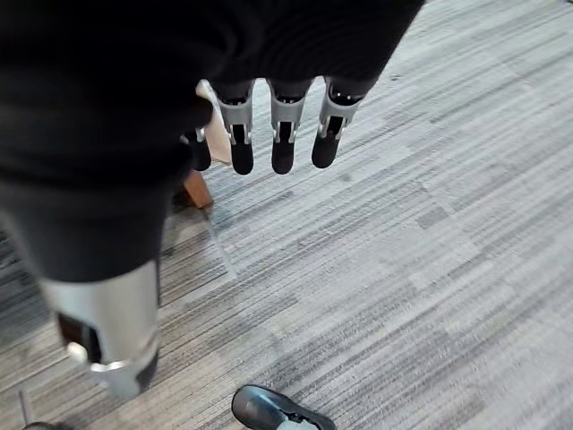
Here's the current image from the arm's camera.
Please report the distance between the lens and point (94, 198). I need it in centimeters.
roughly 5.2 cm
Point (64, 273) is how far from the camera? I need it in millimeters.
roughly 62 mm
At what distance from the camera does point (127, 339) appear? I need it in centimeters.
roughly 7.8 cm
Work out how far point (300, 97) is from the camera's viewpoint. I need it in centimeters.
roughly 13.8 cm
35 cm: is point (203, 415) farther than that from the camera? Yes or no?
yes
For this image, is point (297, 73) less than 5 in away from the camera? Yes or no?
yes
